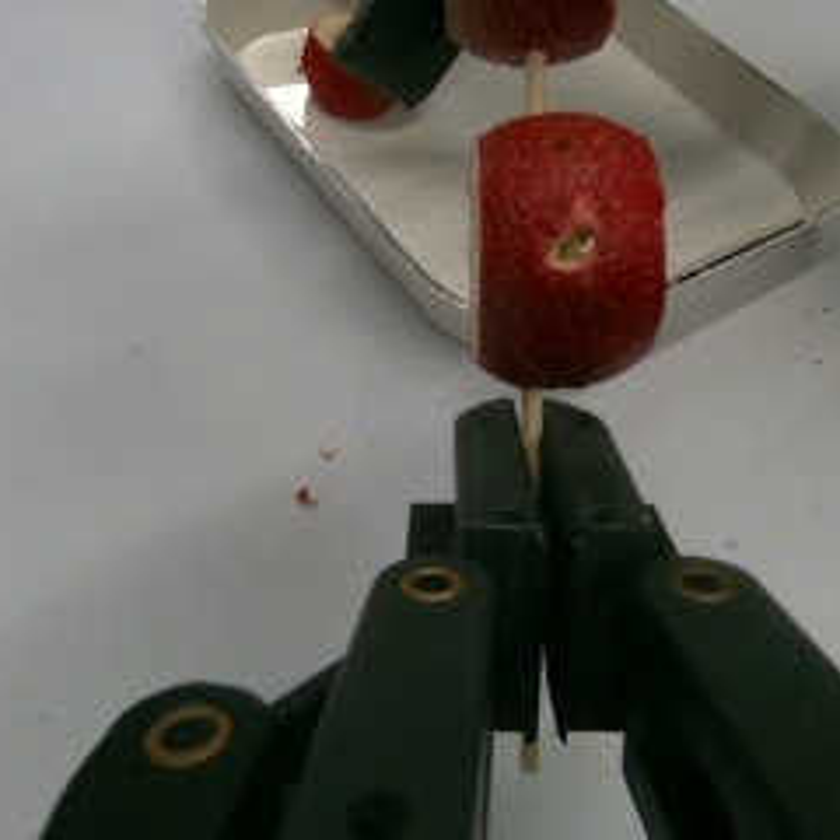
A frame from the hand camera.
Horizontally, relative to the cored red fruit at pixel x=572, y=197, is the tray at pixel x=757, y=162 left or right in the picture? right
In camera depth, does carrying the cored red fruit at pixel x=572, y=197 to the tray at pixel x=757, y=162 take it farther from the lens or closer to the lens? farther
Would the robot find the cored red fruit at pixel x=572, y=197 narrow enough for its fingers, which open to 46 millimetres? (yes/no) yes
